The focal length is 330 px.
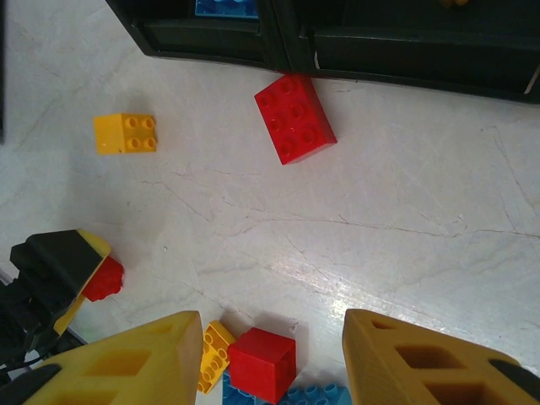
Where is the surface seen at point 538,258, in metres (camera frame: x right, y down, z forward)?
(0.134, 0.027, 0.161)

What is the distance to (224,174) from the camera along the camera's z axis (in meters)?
0.25

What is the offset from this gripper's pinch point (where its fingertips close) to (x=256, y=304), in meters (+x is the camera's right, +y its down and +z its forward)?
(-0.009, 0.043, 0.166)

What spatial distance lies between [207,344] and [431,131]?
0.22 meters

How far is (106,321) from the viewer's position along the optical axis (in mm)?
377

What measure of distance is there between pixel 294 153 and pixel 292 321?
0.410 feet

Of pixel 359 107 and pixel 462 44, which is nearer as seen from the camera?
pixel 462 44

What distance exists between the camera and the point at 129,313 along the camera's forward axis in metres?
0.35

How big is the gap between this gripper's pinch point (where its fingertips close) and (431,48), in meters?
0.12

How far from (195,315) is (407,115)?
6.12 inches

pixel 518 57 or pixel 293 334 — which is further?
pixel 293 334

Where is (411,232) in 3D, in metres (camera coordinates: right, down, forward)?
(0.084, 0.017, 0.190)

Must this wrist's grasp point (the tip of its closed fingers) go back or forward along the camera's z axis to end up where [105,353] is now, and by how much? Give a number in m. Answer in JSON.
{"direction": "back", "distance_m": 0.024}

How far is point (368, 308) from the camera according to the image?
0.692 feet

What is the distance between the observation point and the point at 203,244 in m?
0.28

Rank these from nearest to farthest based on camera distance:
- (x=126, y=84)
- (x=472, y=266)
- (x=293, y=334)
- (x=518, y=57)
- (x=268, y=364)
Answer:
(x=518, y=57)
(x=472, y=266)
(x=268, y=364)
(x=293, y=334)
(x=126, y=84)

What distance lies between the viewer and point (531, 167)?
157 millimetres

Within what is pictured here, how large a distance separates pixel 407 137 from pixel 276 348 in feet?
0.54

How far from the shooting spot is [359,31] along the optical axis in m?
0.14

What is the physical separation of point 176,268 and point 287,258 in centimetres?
11.7

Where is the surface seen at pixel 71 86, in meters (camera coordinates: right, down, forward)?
(-0.201, -0.121, 0.340)

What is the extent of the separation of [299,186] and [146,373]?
0.17m

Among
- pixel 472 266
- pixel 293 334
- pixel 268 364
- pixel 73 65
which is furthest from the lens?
pixel 73 65

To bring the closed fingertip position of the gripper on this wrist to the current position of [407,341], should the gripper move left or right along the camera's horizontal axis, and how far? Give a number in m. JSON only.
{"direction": "right", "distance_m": 0.029}

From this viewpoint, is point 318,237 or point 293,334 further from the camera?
point 293,334

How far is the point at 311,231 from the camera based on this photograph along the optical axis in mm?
223

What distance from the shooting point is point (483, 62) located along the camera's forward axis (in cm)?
12.7
